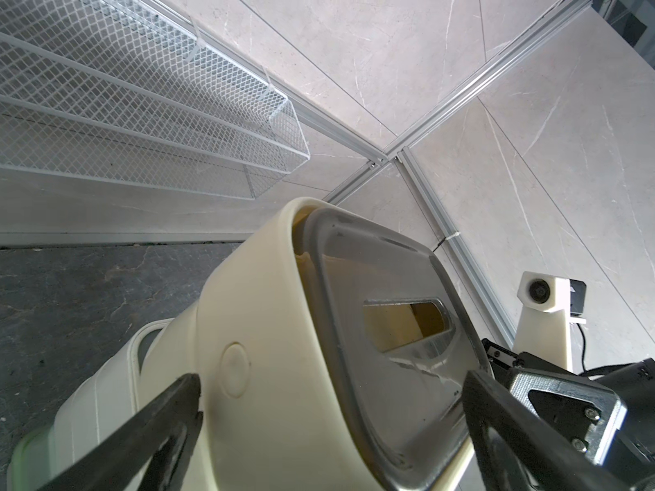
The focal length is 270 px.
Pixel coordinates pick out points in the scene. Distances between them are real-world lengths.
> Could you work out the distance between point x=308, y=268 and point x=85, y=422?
It comes to 227 mm.
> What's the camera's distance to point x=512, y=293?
643 mm or so.
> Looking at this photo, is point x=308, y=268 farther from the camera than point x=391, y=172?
No.
